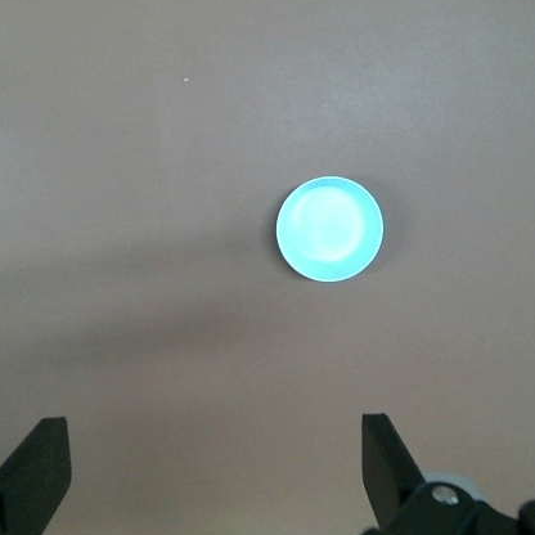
Depth aside, aligning with the blue bowl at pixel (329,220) needs a move of 0.11 m to the right and 0.04 m up.
The forward distance from the fingertips along the approach axis to the blue bowl is 0.43 m.
